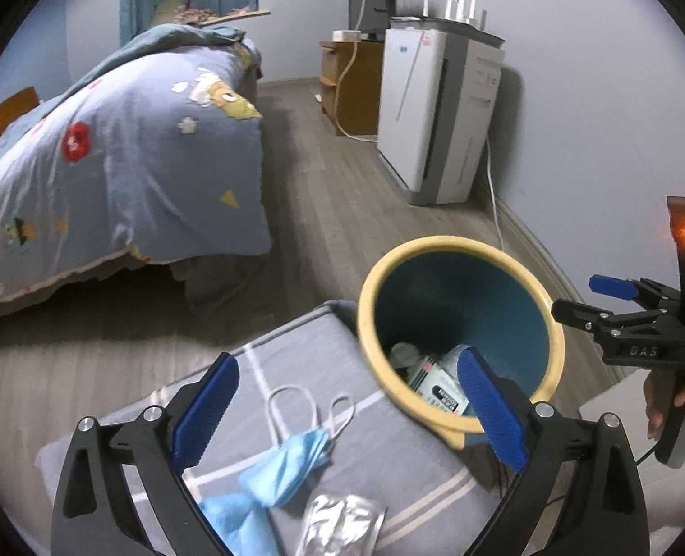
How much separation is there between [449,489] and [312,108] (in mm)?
2001

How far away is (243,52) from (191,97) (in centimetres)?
58.0

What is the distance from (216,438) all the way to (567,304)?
328 millimetres

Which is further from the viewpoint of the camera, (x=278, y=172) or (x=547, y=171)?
(x=278, y=172)

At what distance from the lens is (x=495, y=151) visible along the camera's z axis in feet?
2.420

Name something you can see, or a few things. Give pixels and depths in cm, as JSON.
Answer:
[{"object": "bin", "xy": [372, 295], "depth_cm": 29.5}, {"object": "blue mask", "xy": [286, 464], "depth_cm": 18.7}]

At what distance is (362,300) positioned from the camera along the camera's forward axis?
29.1cm

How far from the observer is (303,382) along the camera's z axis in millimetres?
265

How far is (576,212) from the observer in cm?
49.7

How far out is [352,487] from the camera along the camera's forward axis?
0.198 meters

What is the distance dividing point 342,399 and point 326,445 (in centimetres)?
5.1

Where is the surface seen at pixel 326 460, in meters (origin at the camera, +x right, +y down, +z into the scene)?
(-0.015, 0.163, 0.210)

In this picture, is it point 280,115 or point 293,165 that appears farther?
point 280,115

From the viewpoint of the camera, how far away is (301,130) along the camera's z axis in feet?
4.296

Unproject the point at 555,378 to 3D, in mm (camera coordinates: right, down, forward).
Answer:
(232, 111, 224)

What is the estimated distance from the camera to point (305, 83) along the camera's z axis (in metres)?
2.282

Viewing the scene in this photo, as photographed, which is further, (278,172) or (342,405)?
(278,172)

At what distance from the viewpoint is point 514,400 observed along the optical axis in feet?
0.228
